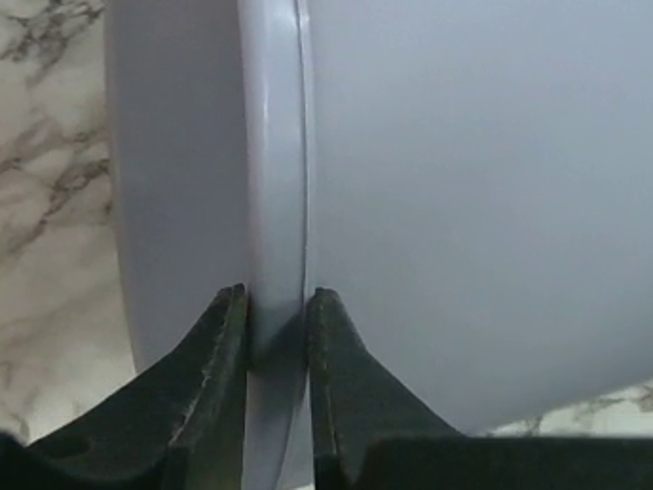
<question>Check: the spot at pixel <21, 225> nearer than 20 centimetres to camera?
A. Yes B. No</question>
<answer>B</answer>
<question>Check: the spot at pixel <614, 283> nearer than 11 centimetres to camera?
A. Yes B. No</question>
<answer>B</answer>
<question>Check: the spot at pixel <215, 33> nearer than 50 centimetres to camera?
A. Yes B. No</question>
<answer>A</answer>
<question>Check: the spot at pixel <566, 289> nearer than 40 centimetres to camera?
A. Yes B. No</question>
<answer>A</answer>
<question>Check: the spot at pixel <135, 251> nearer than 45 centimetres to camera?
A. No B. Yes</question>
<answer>B</answer>
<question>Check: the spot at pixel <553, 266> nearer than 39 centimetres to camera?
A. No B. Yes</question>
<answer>B</answer>
